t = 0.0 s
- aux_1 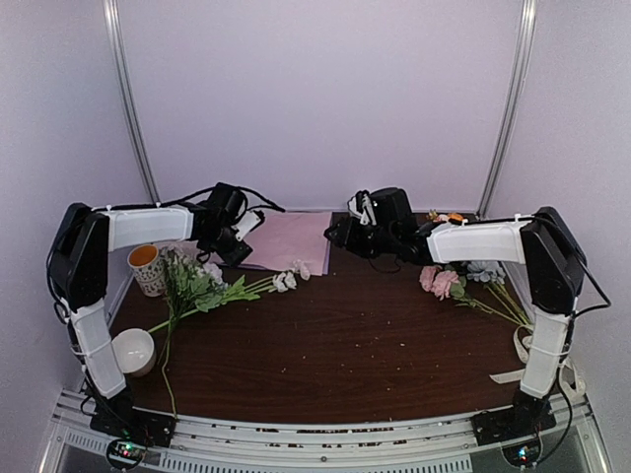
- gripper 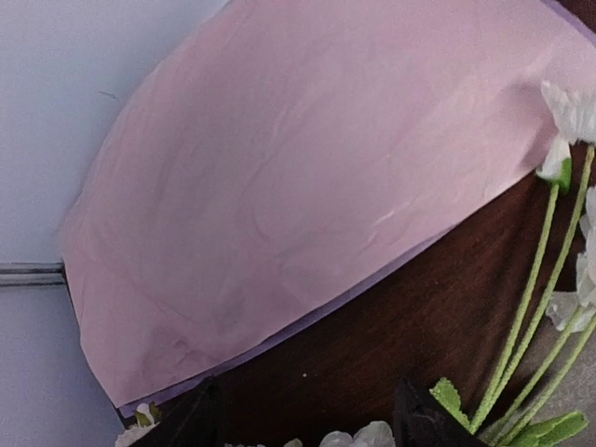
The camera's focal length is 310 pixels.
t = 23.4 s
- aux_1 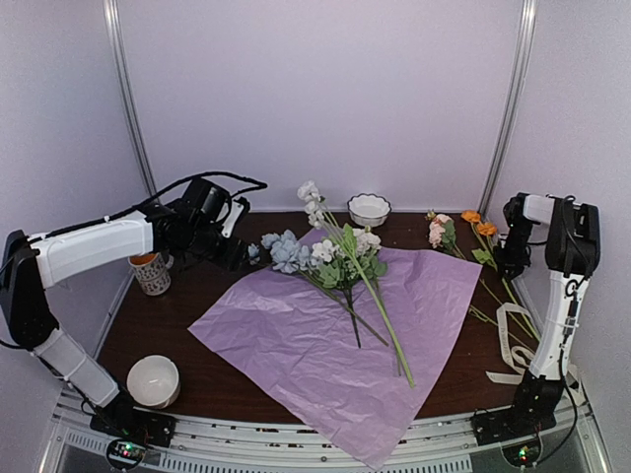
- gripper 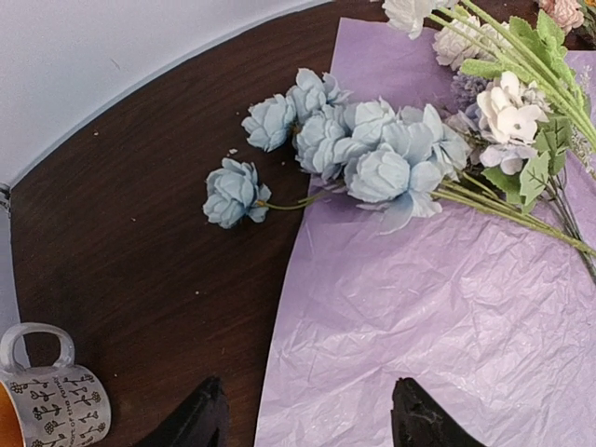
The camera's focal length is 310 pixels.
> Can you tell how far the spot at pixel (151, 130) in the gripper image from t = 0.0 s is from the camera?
244 mm.
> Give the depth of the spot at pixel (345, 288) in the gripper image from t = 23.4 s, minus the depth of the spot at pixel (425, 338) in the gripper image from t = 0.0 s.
78 mm.
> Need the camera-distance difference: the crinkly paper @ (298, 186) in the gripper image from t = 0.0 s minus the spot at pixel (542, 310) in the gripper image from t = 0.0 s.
77 mm.
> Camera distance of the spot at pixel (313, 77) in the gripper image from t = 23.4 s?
264 mm.
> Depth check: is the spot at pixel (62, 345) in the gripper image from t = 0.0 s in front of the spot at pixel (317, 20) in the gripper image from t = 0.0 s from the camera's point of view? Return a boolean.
False
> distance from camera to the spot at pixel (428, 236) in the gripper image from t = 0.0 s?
156 mm.
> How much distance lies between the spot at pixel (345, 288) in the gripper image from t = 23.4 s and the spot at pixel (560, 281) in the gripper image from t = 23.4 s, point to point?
211 mm.
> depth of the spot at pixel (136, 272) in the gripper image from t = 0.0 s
262 mm.
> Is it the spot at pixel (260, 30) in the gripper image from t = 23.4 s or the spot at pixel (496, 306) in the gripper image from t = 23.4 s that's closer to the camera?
The spot at pixel (496, 306) in the gripper image from t = 23.4 s.
